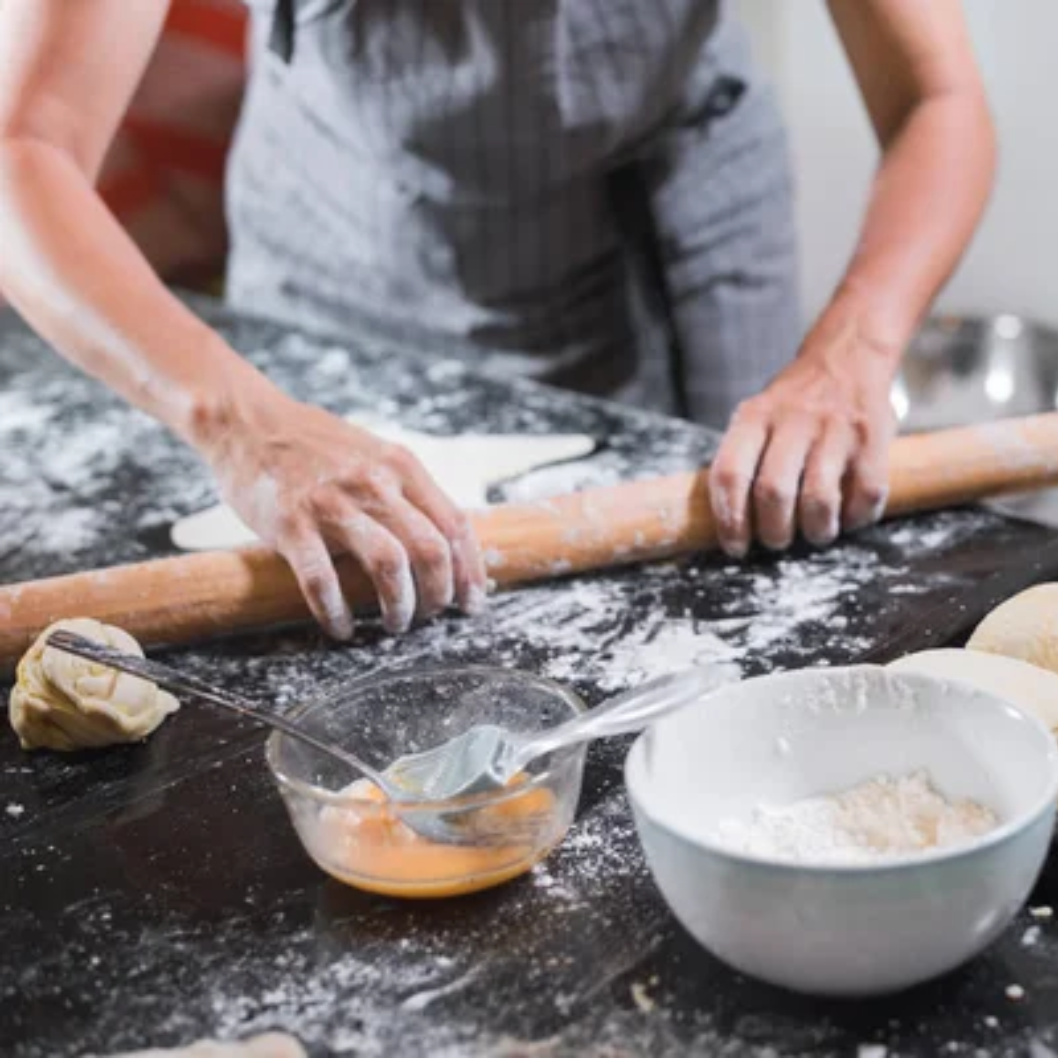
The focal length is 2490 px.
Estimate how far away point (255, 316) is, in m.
1.547
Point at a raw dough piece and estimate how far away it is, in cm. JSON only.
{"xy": [437, 458], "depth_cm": 126.9}
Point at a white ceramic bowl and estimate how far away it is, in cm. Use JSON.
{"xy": [837, 757], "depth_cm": 86.4}
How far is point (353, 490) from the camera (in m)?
1.057
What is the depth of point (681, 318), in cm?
150.2
